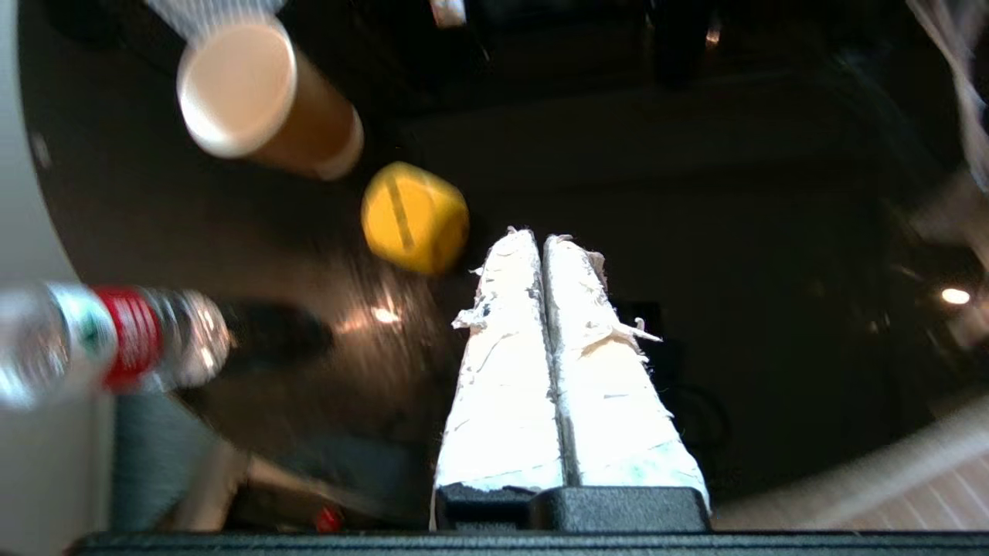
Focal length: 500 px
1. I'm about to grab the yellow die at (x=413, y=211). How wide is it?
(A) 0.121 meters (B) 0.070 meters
B
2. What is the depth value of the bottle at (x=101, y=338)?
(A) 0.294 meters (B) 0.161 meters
A
